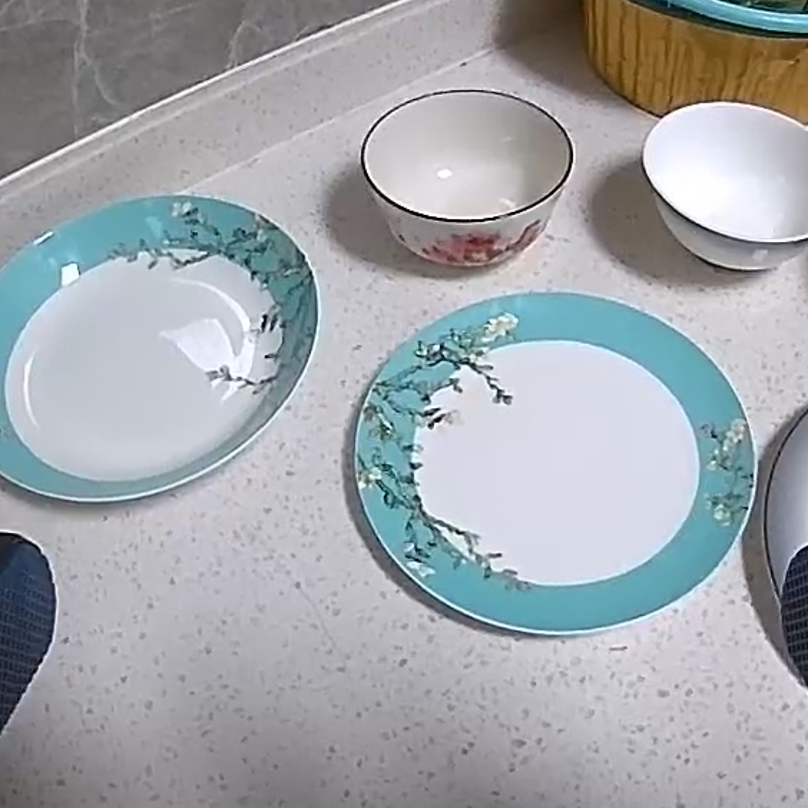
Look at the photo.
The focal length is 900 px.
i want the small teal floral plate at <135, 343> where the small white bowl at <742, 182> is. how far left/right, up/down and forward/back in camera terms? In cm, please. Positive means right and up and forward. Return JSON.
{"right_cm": 37.5, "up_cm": 10.2, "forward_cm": 3.5}
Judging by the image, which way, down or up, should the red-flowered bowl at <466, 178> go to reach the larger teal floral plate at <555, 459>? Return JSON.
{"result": "down"}
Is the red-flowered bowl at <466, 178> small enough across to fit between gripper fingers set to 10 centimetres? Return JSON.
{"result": false}
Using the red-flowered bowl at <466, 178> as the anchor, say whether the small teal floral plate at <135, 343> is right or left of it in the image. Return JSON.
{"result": "left"}
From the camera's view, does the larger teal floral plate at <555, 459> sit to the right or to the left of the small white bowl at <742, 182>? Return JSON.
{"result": "left"}
